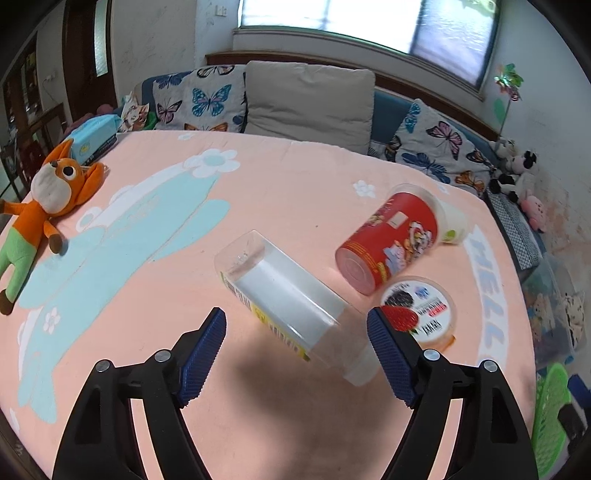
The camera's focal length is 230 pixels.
Distance of the peach blanket at (280, 191) relative to the spot at (438, 109) in inches? Return JSON.
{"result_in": 54.7}
Check which of the peach blanket at (280, 191) and the spot at (300, 61) is farther from the camera. Return JSON.
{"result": "spot at (300, 61)"}
Given the spot at (235, 67) and the spot at (470, 302), return the one farther from the camera. Return JSON.
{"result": "spot at (235, 67)"}
distance the spot at (300, 61) and the spot at (235, 67)
Give it in inches. Return JSON.
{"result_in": 18.9}
